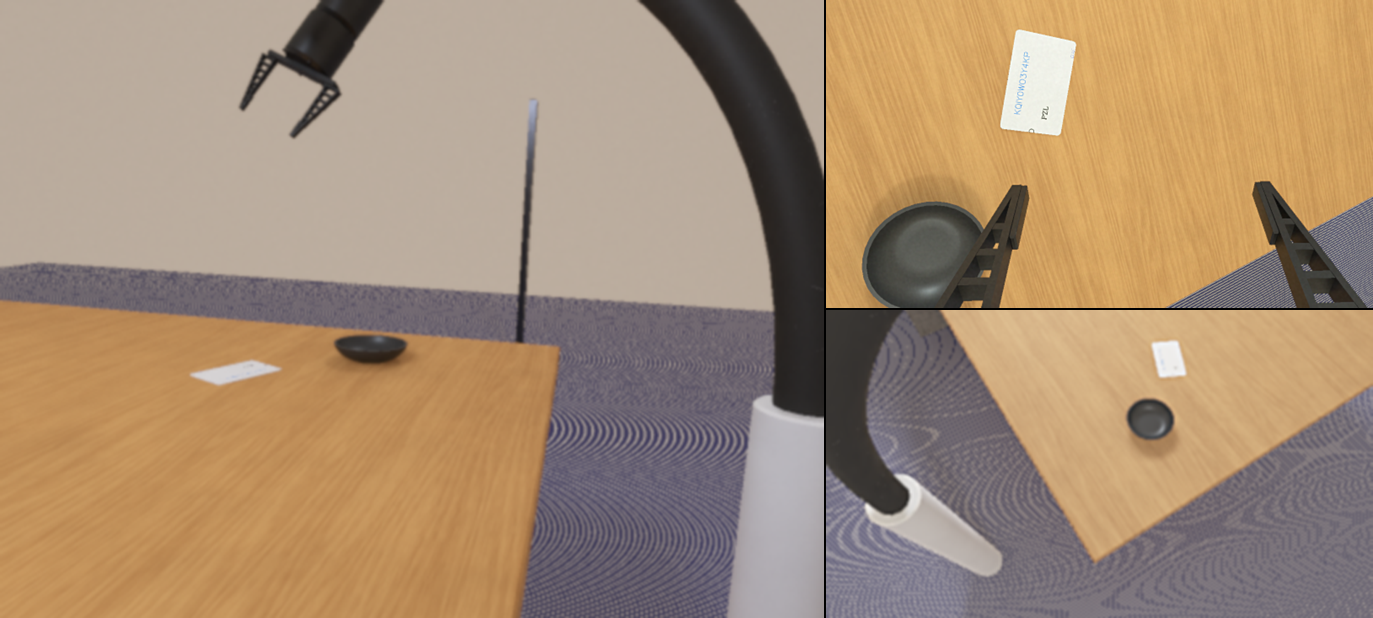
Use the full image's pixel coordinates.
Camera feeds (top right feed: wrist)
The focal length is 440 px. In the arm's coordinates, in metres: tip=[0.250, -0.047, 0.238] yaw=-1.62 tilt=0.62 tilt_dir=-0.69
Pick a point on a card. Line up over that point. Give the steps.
Card: at (1037, 84)
Going straight down, the gripper lands at: (1003, 103)
Error right in the image: about 0.030 m
Error up in the image: about 0.016 m
Image right, in the arm's axes = (cos(yaw), sin(yaw)) = (cos(-1.62), sin(-1.62)) = (-0.049, -0.999)
Image up, in the arm's axes = (-sin(yaw), cos(yaw)) = (0.999, -0.049)
Move = error right * image right + error up * image up = 0.030 * (-0.049, -0.999) + 0.016 * (0.999, -0.049) = (0.015, -0.031) m
Goal = tip + move = (0.250, -0.047) + (0.015, -0.031) = (0.265, -0.078) m
Distance to move = sqrt(0.015^2 + (-0.031)^2) = 0.034 m
Lined up already (within 0.02 m)? 0.034 >= 0.02, so no
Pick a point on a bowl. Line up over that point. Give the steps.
Bowl: at (918, 253)
Going straight down, the gripper lands at: (1003, 103)
Error right in the image: about -0.073 m
Error up in the image: about -0.119 m
Image right, in the arm's axes = (cos(yaw), sin(yaw)) = (cos(-1.62), sin(-1.62)) = (-0.049, -0.999)
Image up, in the arm's axes = (-sin(yaw), cos(yaw)) = (0.999, -0.049)
Move = error right * image right + error up * image up = -0.073 * (-0.049, -0.999) + (-0.119) * (0.999, -0.049) = (-0.115, 0.079) m
Goal = tip + move = (0.250, -0.047) + (-0.115, 0.079) = (0.135, 0.032) m
Distance to move = sqrt((-0.115)^2 + 0.079^2) = 0.140 m
Lined up already (within 0.02 m)? 0.140 >= 0.02, so no
